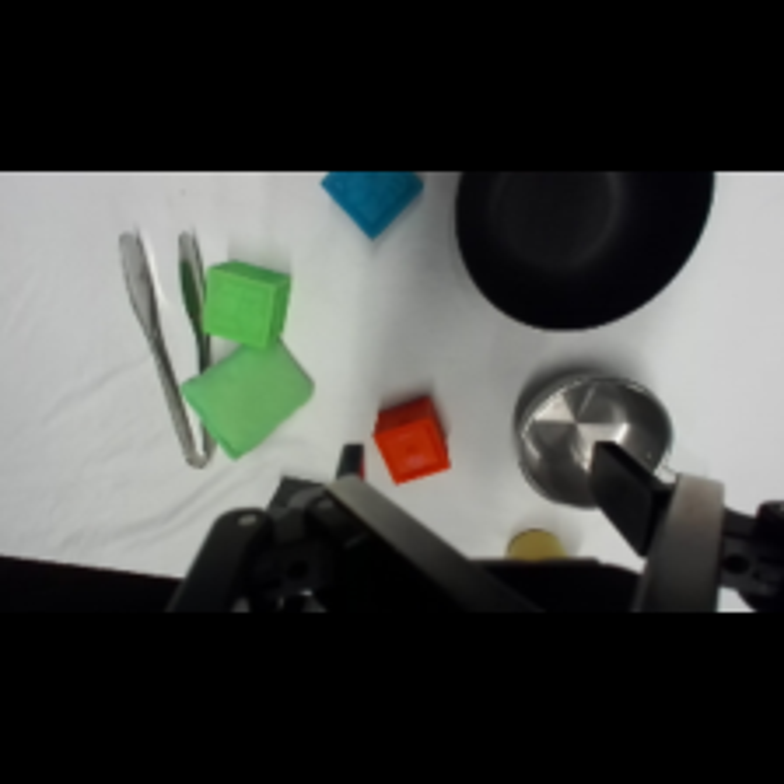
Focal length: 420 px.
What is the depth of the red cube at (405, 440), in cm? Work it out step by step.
Real size: about 6.2 cm
Endpoints: (378, 450), (441, 429)
Size in the image = sqrt((441 - 378)^2 + (450 - 429)^2) = 66 px
Distance from the camera = focal length * real size / size in the image = 420 * 6.2 / 66 = 39.5 cm
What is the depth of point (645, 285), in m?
0.331
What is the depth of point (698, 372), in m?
0.404
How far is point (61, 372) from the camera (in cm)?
43.9
